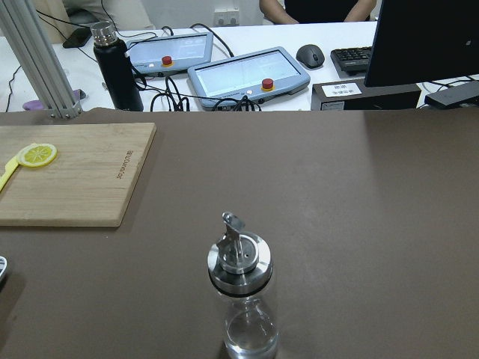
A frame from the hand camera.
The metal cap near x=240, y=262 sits 27 centimetres from the camera.
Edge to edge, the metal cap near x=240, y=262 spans 5 centimetres.
